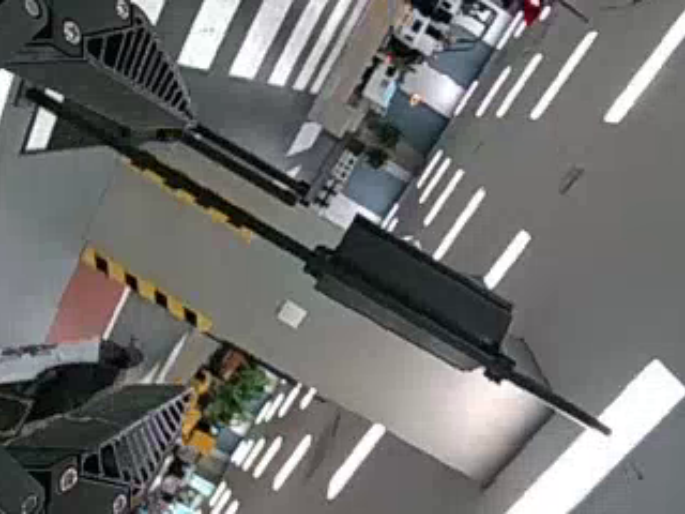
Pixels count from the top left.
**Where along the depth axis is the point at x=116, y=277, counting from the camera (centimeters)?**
~255.8 cm.

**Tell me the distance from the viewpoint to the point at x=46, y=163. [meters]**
~1.884 m.

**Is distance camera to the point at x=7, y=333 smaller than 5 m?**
Yes.

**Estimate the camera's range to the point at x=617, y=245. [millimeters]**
~2809 mm.

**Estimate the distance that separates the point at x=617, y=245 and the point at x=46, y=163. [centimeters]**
~305.9 cm.

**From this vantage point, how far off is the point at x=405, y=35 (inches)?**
~326.4 in.

